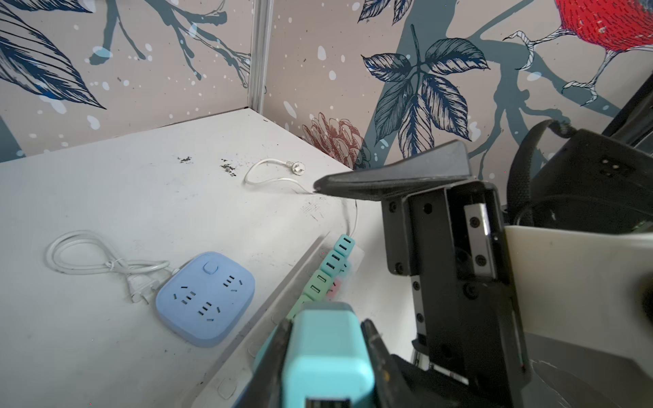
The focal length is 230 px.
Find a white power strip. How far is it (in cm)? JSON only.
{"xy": [221, 393], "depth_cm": 23.1}
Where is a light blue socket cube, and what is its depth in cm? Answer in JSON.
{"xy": [327, 366], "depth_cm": 6.3}
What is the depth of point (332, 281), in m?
0.311
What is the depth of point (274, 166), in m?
0.593
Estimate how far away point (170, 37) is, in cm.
53.8
